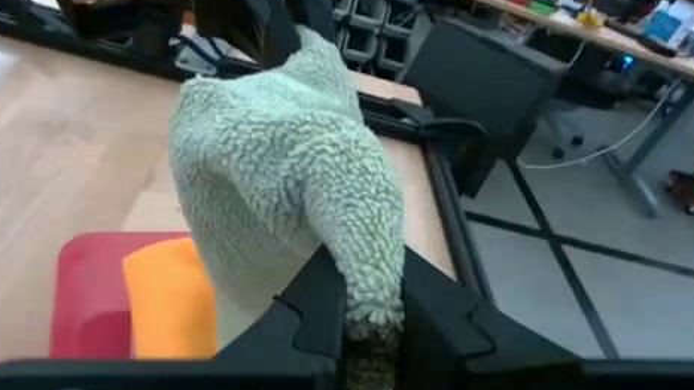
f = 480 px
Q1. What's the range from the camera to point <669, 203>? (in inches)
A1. Roughly 114.4 inches from the viewpoint.

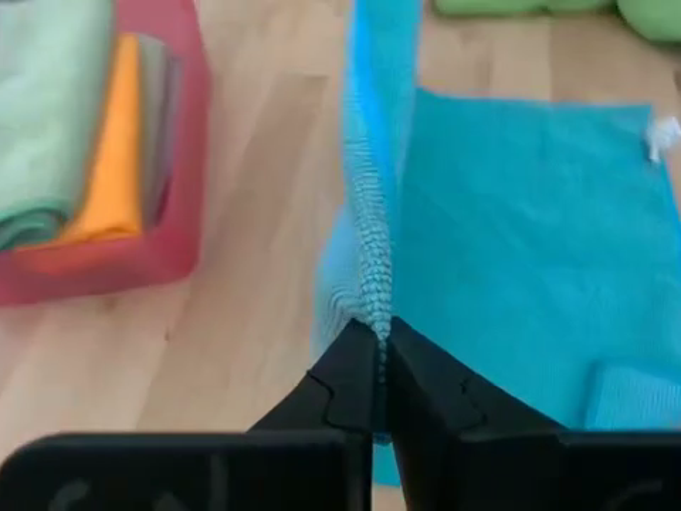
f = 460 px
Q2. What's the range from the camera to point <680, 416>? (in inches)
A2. Roughly 9.6 inches from the viewpoint.

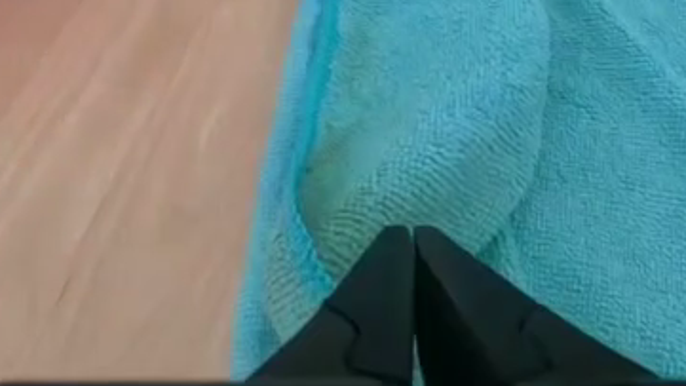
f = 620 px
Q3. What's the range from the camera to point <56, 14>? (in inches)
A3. Roughly 8.8 inches from the viewpoint.

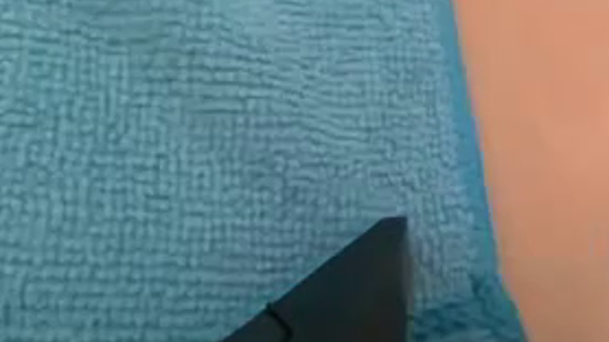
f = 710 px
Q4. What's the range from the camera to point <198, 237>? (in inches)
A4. Roughly 4.2 inches from the viewpoint.

